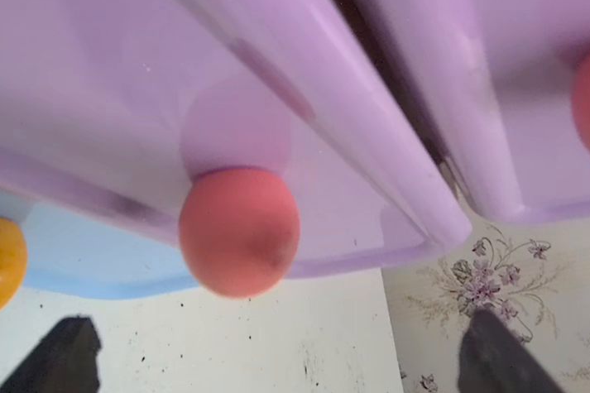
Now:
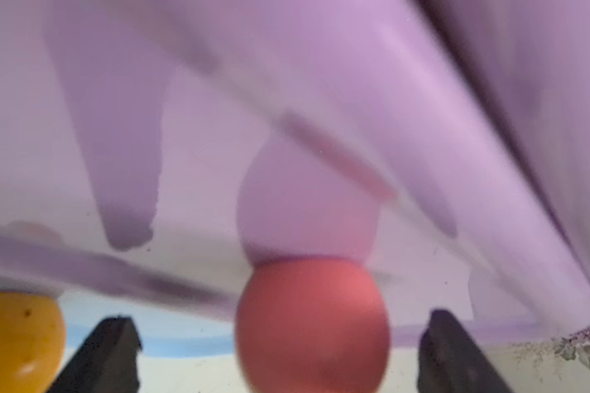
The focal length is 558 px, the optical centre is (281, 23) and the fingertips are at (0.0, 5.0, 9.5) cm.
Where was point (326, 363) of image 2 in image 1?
[250, 233]
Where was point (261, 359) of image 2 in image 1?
[199, 244]
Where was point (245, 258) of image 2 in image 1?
[186, 174]
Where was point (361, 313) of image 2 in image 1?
[279, 210]
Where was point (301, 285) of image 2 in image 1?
[232, 190]
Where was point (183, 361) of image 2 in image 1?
[125, 303]
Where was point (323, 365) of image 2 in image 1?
[248, 242]
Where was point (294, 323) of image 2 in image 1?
[227, 215]
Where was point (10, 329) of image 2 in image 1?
out of view
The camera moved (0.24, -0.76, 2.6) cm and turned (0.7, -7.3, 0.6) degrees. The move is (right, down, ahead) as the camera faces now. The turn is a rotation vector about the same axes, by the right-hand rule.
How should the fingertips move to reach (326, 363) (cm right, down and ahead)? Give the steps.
In image 1: (250, 233)
Lens distortion: small
Without the rotation = (250, 233) rotated by (-0.7, 7.3, -0.6) degrees = (323, 241)
Shift in y = 241 − 363 = -122 px
Pixels from centre = 241 − 23 = 218 px
Depth = (focal length × move down − pixels from centre × move ahead) / shift = (558 × (-0.76) − 218 × 2.6) / (-122) = (-424.08 − 566.8) / (-122) = -990.88 / (-122) = 8.1 cm
Right of the camera ≈ 0.7 cm
Down from the camera ≈ 4.6 cm
From the fingertips = (right, down, depth) − fingertips = (0.7, 4.6, 8.1) − (0.0, 5.0, 9.5) = (0.7, -0.4, -1.4) cm
Is that point where the fingertips would close? yes
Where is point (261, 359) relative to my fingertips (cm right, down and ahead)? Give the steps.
In image 1: (199, 244)
Lens distortion: small
Without the rotation = (199, 244) rotated by (-0.7, 7.3, -0.6) degrees = (273, 250)
Shift in y = 250 − 359 = -109 px
Pixels from centre = 250 − 23 = 227 px
Depth = (focal length × move down − pixels from centre × move ahead) / shift = (558 × (-0.76) − 227 × 2.6) / (-109) = (-424.08 − 590.2) / (-109) = -1014.28 / (-109) = 9.3 cm
Right of the camera ≈ -0.3 cm
Down from the camera ≈ 5.2 cm
From the fingertips = (right, down, depth) − fingertips = (-0.3, 5.2, 9.3) − (0.0, 5.0, 9.5) = (-0.3, 0.2, -0.2) cm
Is that point where the fingertips would close? yes
